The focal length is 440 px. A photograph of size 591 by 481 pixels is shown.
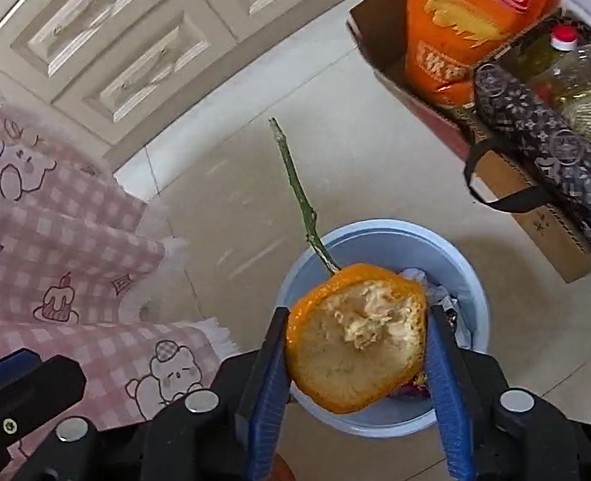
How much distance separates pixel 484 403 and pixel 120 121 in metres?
1.070

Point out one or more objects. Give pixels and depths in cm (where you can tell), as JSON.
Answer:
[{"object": "bin", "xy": [469, 290], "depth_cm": 46.0}, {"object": "orange peel", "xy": [356, 345], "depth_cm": 11.0}, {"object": "green stem", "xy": [298, 190]}]

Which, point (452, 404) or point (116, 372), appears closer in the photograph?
point (452, 404)

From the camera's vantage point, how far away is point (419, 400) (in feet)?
1.987

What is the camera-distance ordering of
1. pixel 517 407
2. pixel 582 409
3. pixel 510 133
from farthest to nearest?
pixel 582 409 → pixel 510 133 → pixel 517 407

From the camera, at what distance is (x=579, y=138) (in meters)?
0.388

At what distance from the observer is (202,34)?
34.92 inches

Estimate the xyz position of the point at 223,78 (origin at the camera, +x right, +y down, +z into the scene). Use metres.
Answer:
(-0.186, -0.393, 1.030)

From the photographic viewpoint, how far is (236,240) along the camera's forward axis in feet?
2.969

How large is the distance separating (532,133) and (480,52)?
0.206m

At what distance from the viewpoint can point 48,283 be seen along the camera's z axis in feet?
1.093

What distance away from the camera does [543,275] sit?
0.643m

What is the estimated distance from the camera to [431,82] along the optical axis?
0.670 m

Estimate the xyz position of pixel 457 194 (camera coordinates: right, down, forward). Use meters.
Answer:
(0.286, -0.080, 0.743)

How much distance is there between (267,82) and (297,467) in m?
0.823

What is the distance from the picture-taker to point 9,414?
11.3 cm

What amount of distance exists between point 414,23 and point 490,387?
67.6 centimetres

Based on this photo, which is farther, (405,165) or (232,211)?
(232,211)
